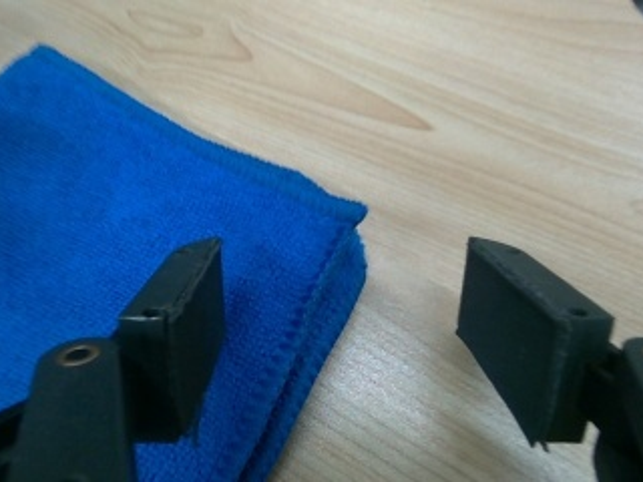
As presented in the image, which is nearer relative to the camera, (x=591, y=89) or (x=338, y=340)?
(x=338, y=340)

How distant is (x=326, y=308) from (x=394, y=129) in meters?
0.075

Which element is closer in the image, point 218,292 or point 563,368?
point 563,368

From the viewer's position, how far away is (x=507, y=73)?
0.155m

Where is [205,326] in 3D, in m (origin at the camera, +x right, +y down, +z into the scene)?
(-0.021, 0.016, 0.080)

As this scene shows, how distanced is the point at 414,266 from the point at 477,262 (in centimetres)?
3.7

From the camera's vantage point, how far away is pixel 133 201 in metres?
0.116

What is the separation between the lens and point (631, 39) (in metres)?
0.159

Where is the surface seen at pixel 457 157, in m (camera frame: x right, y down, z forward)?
(0.043, -0.027, 0.140)

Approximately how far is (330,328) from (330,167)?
2.36 inches

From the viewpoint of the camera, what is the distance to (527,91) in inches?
5.94

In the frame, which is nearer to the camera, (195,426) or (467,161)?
(195,426)

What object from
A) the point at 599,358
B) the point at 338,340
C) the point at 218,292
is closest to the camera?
the point at 599,358

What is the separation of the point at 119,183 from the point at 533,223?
0.392ft

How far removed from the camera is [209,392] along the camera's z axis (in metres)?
0.090

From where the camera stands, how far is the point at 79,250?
0.109 metres

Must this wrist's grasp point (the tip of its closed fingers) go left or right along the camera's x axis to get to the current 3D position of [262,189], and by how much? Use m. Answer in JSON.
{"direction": "left", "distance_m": 0.020}

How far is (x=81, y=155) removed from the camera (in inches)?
4.96

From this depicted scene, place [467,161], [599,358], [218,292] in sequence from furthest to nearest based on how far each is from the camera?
[467,161] > [218,292] > [599,358]

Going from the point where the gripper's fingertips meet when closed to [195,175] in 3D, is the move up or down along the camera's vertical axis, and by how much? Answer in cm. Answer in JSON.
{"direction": "up", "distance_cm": 2.4}

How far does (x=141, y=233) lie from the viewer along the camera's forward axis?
4.35 inches

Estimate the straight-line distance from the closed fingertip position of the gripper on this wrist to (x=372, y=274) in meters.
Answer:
0.016

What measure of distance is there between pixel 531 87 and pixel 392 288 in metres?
0.089

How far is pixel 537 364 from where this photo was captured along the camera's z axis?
0.072 metres

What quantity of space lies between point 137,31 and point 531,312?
0.176 metres

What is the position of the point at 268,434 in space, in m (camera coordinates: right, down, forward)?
(-0.011, 0.039, 0.088)

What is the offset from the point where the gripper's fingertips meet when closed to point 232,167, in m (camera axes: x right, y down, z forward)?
(-0.029, -0.026, 0.005)
